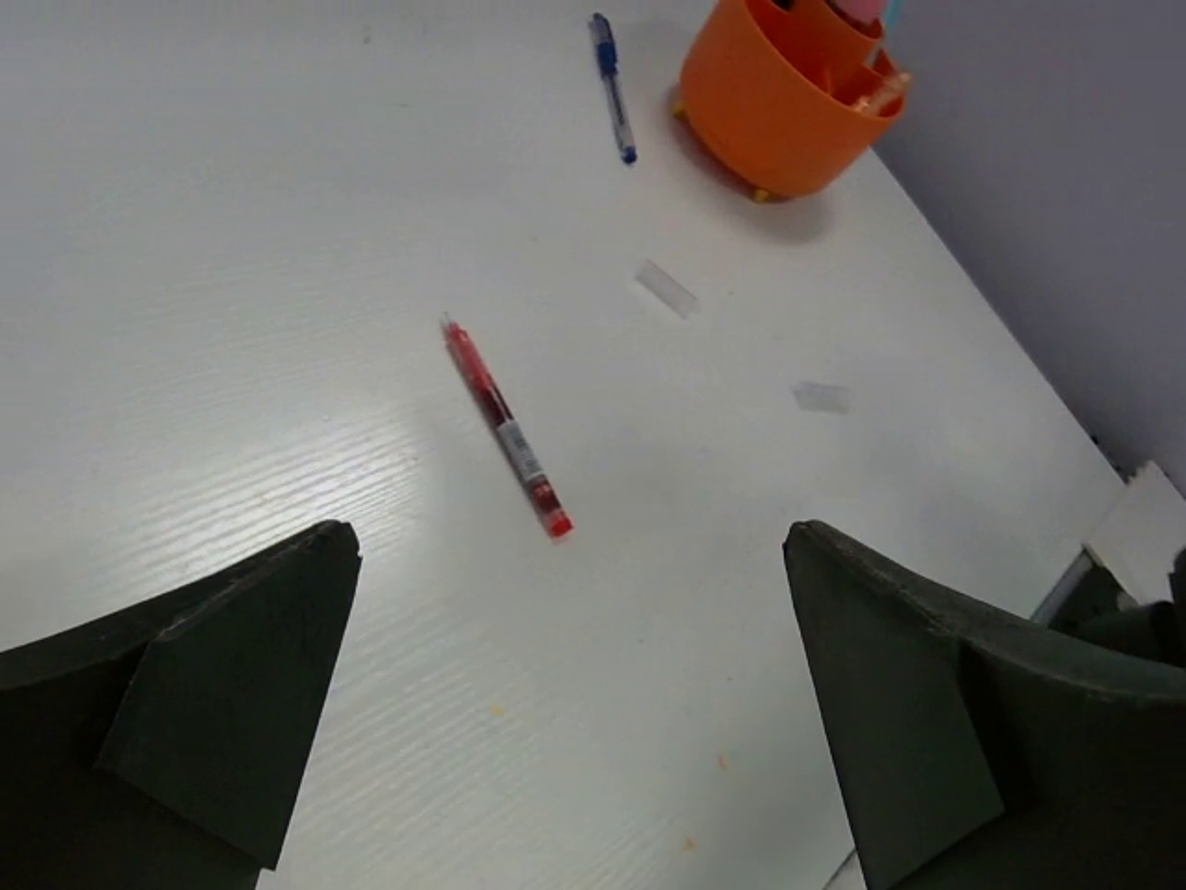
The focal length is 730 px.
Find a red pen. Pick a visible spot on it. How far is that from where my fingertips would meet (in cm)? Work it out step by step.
Where the fingertips would meet: pixel (569, 534), depth ≈ 14.9 cm
Red pen: pixel (471, 366), depth ≈ 34.6 cm
Forward = object depth - fingertip depth = 34.6 - 14.9 = 19.7 cm
Right of the fingertips ≈ -5.5 cm
Down from the fingertips ≈ -5.9 cm
Total distance = √(forward² + right² + down²) = √(19.7² + (-5.5)² + (-5.9)²) = 21.3 cm
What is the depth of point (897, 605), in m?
0.100
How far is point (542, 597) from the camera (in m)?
0.314
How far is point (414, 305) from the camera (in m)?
0.352
